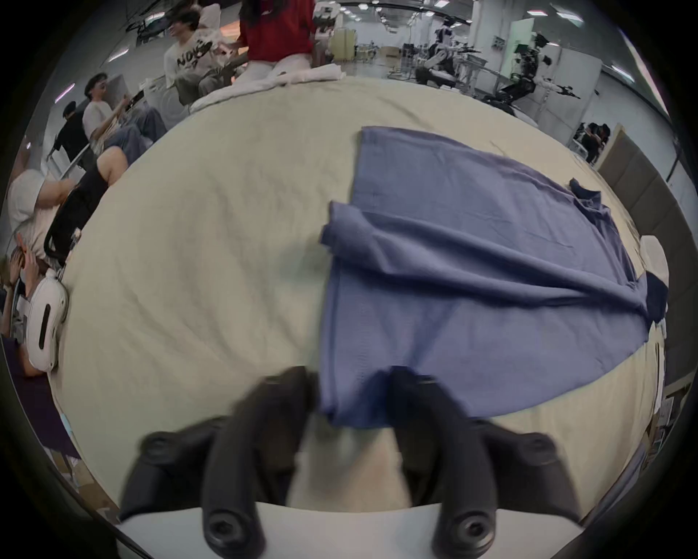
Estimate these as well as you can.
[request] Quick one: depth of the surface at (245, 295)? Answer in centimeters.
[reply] 12.9
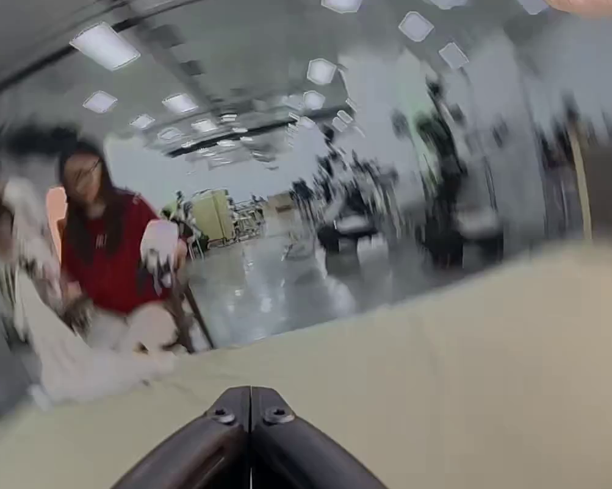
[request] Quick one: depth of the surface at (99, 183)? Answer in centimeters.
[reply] 110.8
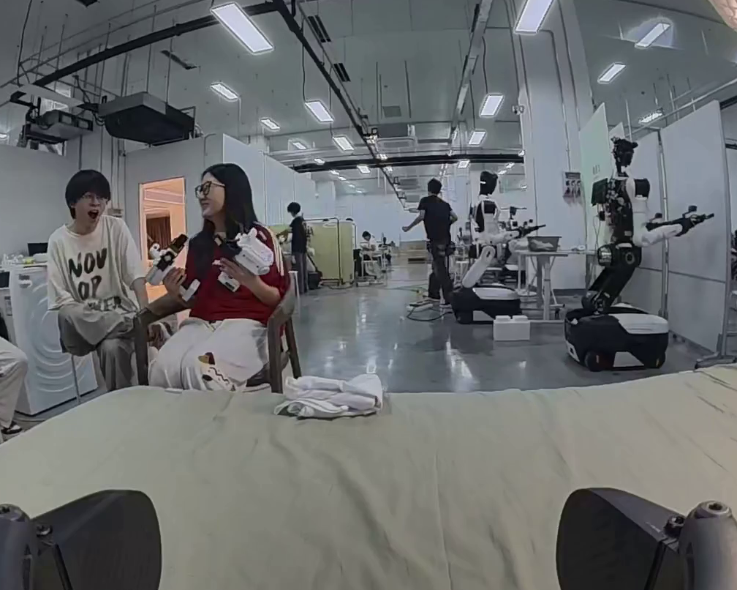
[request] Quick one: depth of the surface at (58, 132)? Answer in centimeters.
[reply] 570.5
